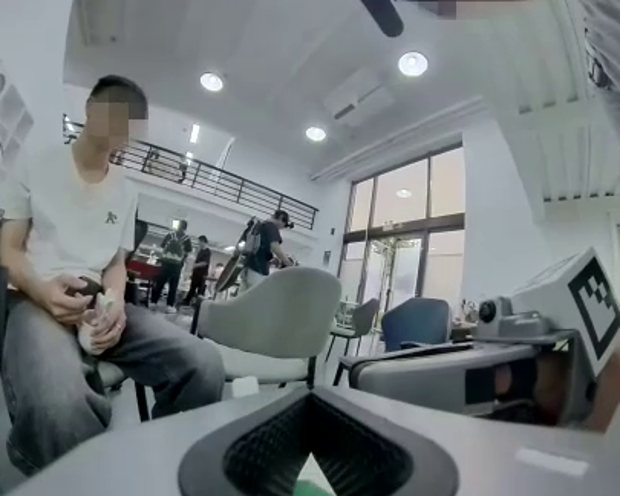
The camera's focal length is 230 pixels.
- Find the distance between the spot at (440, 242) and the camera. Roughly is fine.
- 4.2 m
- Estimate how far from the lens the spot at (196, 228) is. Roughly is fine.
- 5.5 m
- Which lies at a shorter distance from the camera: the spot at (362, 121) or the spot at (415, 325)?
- the spot at (415, 325)
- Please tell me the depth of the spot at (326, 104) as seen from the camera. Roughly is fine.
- 5.0 m
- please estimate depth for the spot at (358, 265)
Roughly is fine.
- 5.7 m
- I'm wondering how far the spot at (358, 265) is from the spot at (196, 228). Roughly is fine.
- 4.2 m
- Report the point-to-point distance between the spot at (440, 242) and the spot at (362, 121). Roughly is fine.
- 3.4 m
